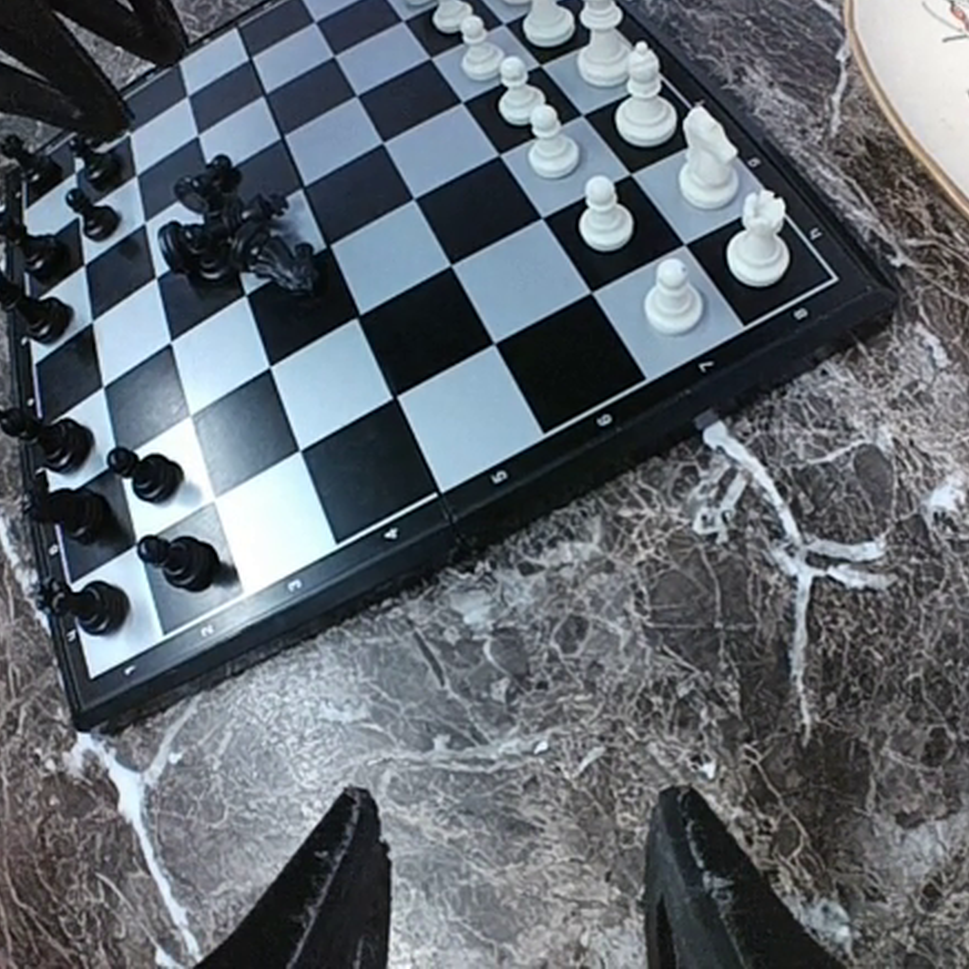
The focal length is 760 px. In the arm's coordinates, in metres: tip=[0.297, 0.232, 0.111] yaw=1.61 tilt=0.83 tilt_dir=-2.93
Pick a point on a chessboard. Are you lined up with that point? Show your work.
Chessboard: at (364, 431)
Spot straight below the gripper: (587, 773)
Offset right in the image: about -0.060 m
Offset up in the image: about 0.094 m
Image right, in the arm's axes = (cos(yaw), sin(yaw)) = (cos(1.61), sin(1.61)) = (-0.039, 0.999)
Image up, in the arm's axes = (-sin(yaw), cos(yaw)) = (-0.999, -0.039)
Move = offset right * image right + offset up * image up = -0.060 * (-0.039, 0.999) + 0.094 * (-0.999, -0.039) = (-0.092, -0.064) m
New position = tip + move = (0.297, 0.232) + (-0.092, -0.064) = (0.205, 0.168) m
Distance to move = sqrt((-0.092)^2 + (-0.064)^2) = 0.112 m
Lined up (within 0.02 m)? 0.112 >= 0.02, so no
